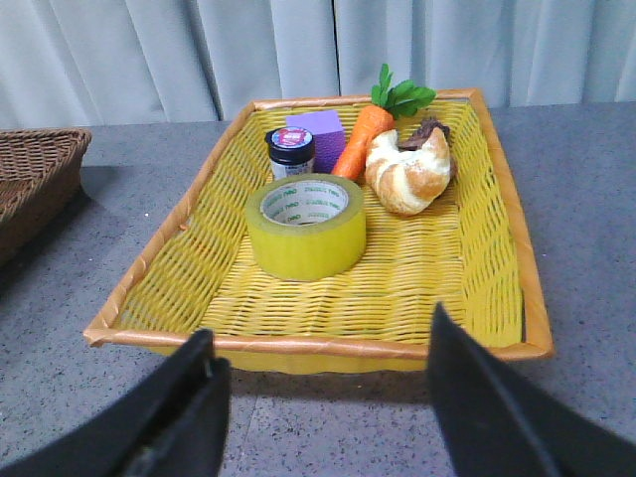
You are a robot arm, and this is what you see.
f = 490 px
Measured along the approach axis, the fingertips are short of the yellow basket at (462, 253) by 31.3 centimeters.
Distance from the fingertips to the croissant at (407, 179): 37.5 centimeters.
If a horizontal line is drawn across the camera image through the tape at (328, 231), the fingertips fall below it.
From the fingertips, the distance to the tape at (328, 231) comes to 29.3 centimeters.
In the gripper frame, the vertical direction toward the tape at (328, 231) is down.
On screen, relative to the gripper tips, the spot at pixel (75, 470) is lower.
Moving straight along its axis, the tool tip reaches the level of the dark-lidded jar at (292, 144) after 38.6 centimeters.
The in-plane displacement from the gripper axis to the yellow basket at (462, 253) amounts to 12.9 centimeters right and 10.9 centimeters down.
